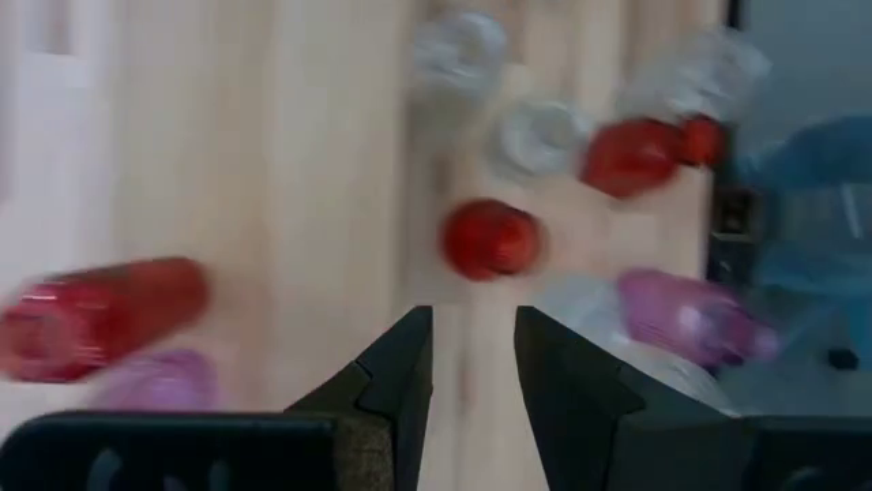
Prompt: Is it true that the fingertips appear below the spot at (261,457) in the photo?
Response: No.

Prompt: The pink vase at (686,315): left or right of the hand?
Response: Should be right.

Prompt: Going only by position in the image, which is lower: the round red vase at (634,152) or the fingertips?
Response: The fingertips are lower in the image.

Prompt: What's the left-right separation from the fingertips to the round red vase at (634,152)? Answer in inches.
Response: For the round red vase at (634,152): 5.3 inches to the right.

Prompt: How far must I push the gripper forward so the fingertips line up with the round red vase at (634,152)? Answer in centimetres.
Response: Roughly 23.5 centimetres.

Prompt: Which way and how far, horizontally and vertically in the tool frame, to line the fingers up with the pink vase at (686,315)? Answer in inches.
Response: To center the pink vase at (686,315) on the tool axis, the gripper moves 6.5 inches to the right and 3.8 inches down.

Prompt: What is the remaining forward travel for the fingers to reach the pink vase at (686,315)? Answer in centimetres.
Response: 18.1 centimetres ahead.

